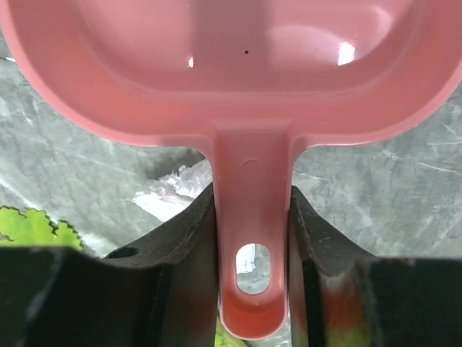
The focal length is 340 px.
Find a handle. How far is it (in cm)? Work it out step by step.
Position in the image: (252, 166)
Edge pixels: (250, 127), (259, 338)
Size in pixels = √((259 - 250)² + (338 - 127)²) = 211 px
True size ≈ 8.0 cm
Distance from the camera = focal length · true size / size in pixels = 340 · 8.0 / 211 = 12.9 cm
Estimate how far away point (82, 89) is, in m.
0.119
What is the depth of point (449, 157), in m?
0.184
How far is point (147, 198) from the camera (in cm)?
16.5
